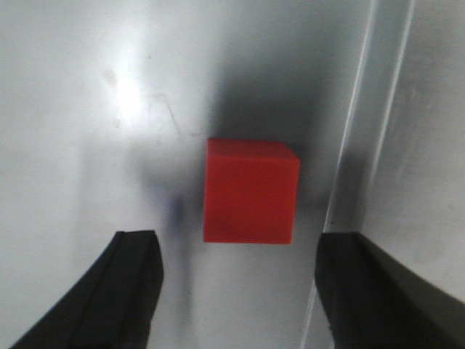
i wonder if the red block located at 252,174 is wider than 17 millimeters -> yes
